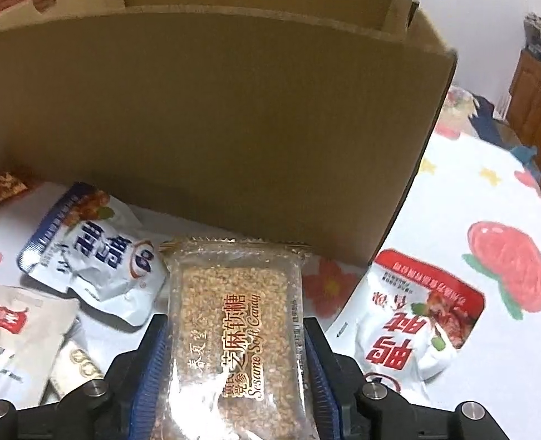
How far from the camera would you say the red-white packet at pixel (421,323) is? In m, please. 0.148
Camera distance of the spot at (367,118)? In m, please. 0.120
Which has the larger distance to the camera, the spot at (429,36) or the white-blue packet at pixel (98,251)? white-blue packet at pixel (98,251)
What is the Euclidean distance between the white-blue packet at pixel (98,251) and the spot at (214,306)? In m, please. 0.078
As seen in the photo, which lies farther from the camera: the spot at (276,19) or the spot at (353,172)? spot at (353,172)
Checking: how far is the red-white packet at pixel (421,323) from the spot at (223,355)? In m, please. 0.099
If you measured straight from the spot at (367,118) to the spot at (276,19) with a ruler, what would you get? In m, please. 0.048
